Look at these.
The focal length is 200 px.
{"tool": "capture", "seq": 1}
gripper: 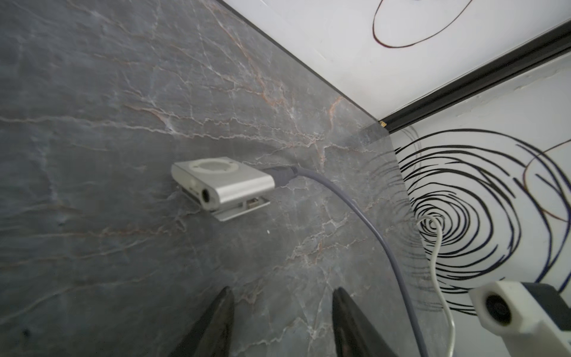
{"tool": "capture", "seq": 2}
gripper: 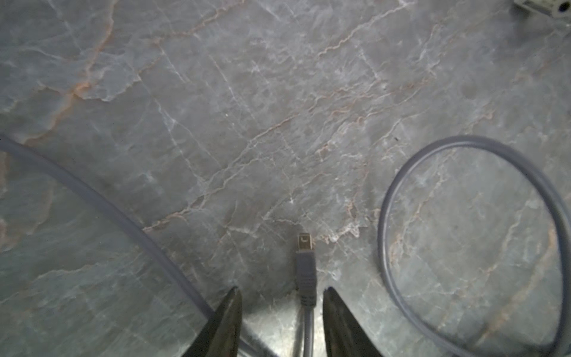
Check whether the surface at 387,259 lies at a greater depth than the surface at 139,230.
Yes
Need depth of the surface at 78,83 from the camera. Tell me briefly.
About 9.0 cm from the camera.
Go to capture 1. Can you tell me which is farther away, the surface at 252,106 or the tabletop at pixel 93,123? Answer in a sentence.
The surface at 252,106 is deeper.
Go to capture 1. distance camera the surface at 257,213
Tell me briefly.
Estimated at 12.5 cm.
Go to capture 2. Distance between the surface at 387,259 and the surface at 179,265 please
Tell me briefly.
Estimated: 11.4 cm.
